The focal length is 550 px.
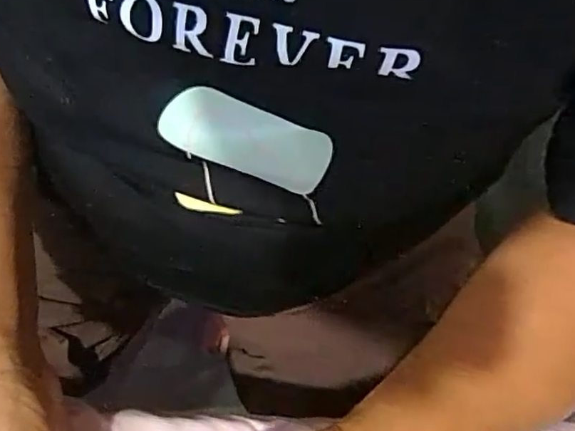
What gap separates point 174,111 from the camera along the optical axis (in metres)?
0.24

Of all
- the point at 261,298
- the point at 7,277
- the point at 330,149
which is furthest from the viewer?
the point at 261,298

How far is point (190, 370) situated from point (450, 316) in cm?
57.0

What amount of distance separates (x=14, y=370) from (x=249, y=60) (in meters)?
0.18

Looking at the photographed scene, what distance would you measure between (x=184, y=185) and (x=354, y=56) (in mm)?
120

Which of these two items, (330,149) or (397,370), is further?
(397,370)

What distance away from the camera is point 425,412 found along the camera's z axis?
0.25m

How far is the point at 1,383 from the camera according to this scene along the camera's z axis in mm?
239

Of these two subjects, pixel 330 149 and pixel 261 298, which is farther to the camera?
pixel 261 298

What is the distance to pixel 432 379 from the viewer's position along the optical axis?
265mm

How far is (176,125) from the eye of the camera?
0.25 metres

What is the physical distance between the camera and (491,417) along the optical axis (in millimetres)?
257

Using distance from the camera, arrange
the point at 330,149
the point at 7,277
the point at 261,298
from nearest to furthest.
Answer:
the point at 330,149 → the point at 7,277 → the point at 261,298

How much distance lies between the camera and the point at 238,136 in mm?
246

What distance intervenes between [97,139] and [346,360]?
30.1cm

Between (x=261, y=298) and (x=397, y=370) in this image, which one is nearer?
(x=397, y=370)

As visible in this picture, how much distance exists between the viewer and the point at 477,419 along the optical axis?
0.25m

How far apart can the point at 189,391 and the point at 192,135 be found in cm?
61.5

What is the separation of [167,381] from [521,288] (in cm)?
58.9

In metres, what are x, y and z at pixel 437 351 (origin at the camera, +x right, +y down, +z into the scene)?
(0.068, 0.065, 0.282)

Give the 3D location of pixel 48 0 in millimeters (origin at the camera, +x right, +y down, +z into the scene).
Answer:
(-127, -116, 277)

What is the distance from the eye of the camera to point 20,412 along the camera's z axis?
236 mm

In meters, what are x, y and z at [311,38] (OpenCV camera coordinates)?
(0.006, -0.062, 0.202)
